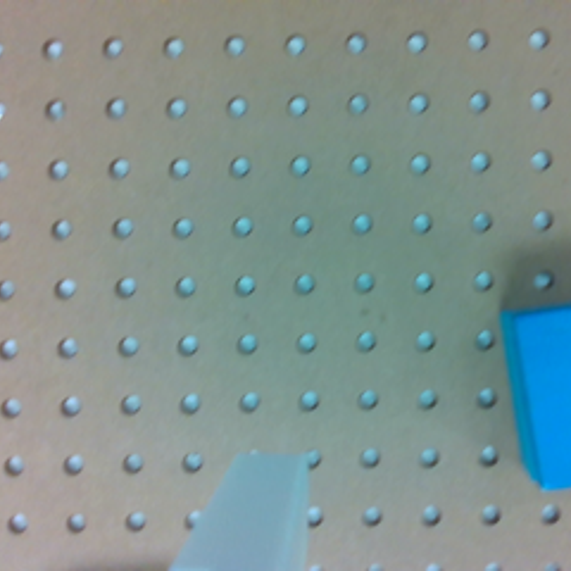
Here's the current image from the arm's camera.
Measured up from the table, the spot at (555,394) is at 0.030 m.
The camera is 0.309 m above the table.
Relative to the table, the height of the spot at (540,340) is 0.030 m.
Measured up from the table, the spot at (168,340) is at 0.000 m.
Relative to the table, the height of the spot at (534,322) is 0.030 m.
